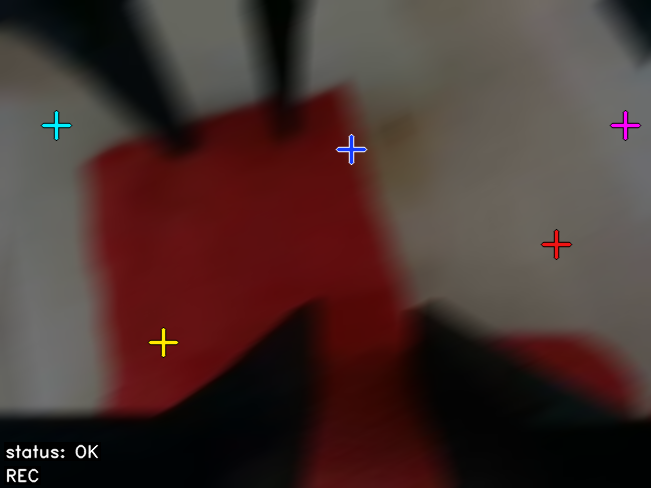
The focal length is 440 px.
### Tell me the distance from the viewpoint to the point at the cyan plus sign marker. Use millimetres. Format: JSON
{"estimate_mm": 170}

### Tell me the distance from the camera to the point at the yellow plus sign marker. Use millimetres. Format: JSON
{"estimate_mm": 134}

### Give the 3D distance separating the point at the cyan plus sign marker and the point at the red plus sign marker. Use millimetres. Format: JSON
{"estimate_mm": 187}

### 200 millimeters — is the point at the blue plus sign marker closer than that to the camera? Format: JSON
{"estimate": true}

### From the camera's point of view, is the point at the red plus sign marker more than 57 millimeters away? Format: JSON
{"estimate": true}

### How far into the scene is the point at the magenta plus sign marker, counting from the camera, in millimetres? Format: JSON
{"estimate_mm": 147}

